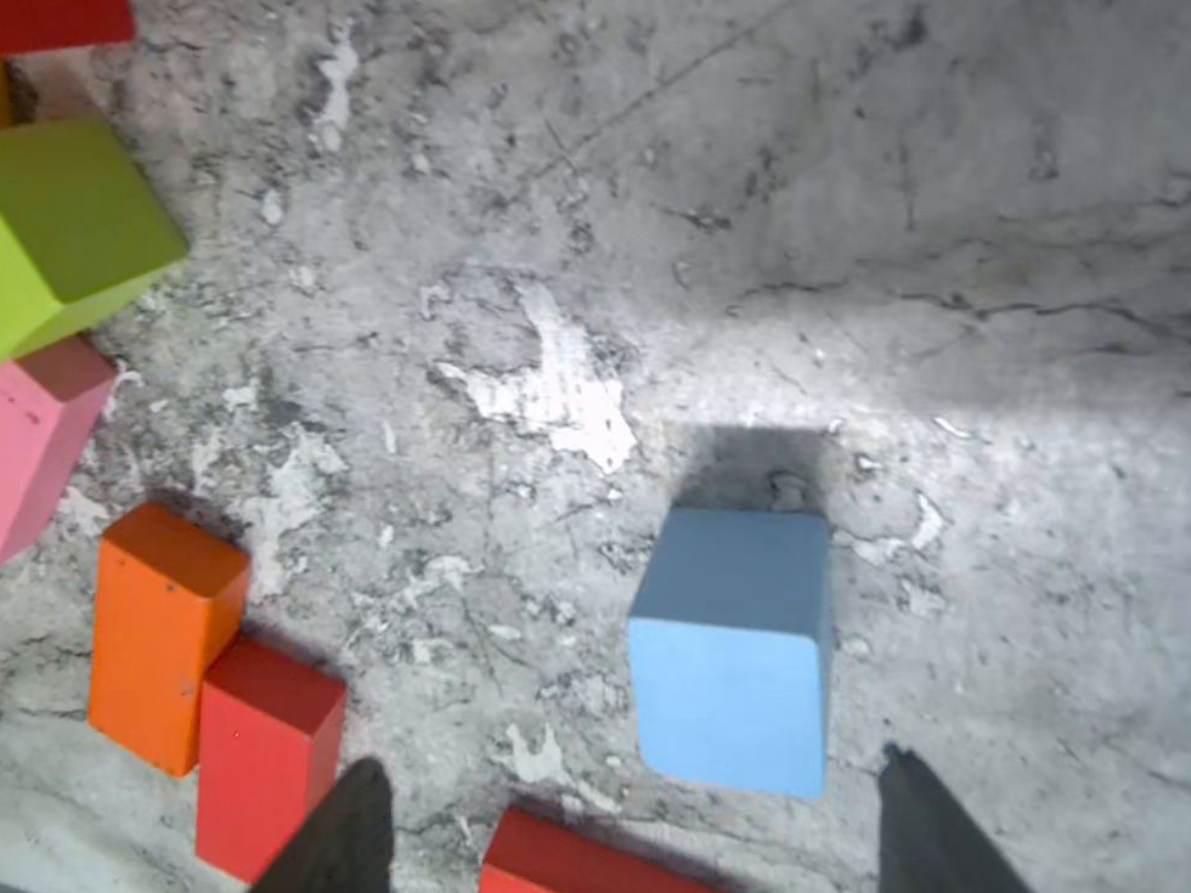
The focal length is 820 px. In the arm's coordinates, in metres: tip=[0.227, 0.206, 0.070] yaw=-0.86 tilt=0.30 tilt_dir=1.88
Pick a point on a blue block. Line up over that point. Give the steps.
Blue block: pixel (727, 629)
Where the gripper would land: (701, 627)
Error right in the image ~ 0.004 m
Error up in the image ~ 0.002 m
Image right, in the arm's axes = (cos(yaw), sin(yaw)) = (cos(-0.86), sin(-0.86)) = (0.652, -0.758)
Image up, in the arm's axes = (-sin(yaw), cos(yaw)) = (0.758, 0.652)
Move = error right * image right + error up * image up = 0.004 * (0.652, -0.758) + 0.002 * (0.758, 0.652) = (0.004, -0.002) m
New position = tip + move = (0.227, 0.206) + (0.004, -0.002) = (0.231, 0.204) m
Length of the move = sqrt(0.004**2 + (-0.002)**2) = 0.004 m
Lined up already (within 0.02 m)? 0.004 < 0.02, so yes
